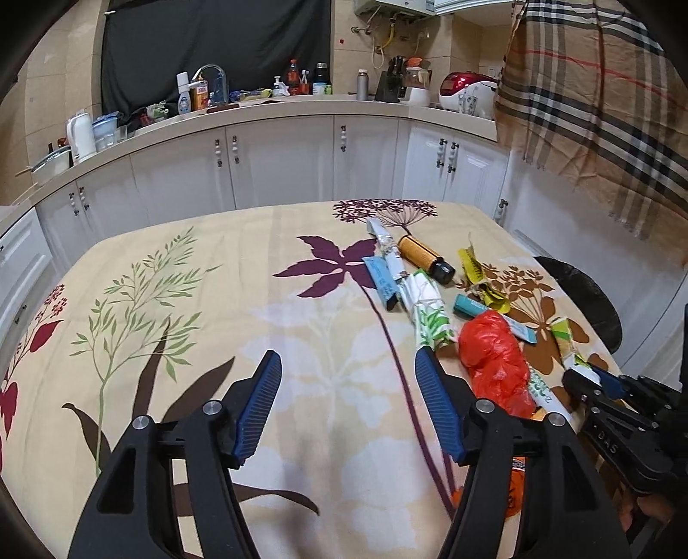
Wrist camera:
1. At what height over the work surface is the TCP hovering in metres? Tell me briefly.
The tips are 0.050 meters up.
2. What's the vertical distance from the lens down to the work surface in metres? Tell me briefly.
It's 0.162 meters up.
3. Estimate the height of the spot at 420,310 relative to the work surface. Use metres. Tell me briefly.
It's 0.022 meters up.
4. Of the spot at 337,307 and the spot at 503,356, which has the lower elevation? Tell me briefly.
The spot at 337,307 is lower.
